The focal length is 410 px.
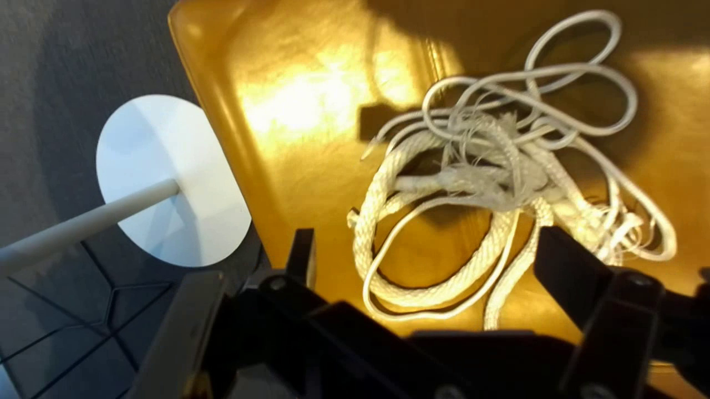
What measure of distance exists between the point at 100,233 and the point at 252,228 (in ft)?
2.131

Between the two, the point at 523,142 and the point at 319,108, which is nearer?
the point at 523,142

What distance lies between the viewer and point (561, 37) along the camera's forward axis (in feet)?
0.991

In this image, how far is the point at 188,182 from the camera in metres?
1.318

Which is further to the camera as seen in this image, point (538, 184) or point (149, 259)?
point (149, 259)

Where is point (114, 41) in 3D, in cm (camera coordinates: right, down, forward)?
(-73.9, -48.8, 125.6)

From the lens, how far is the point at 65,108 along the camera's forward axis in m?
1.387

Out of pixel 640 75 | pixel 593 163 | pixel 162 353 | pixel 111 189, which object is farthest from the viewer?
pixel 111 189

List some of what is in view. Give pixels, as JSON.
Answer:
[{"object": "rope", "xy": [500, 177]}]

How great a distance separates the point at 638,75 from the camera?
29.6 centimetres

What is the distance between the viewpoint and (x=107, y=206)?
1.101 meters

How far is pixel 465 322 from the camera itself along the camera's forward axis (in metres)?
0.398

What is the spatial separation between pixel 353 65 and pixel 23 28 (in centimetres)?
152.4

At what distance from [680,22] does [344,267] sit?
331 millimetres

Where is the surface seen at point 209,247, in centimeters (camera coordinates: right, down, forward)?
(-48.9, 16.4, 138.1)

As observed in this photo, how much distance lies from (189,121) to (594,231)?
1185 mm

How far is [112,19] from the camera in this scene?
123.4 cm

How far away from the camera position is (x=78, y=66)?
1320 millimetres
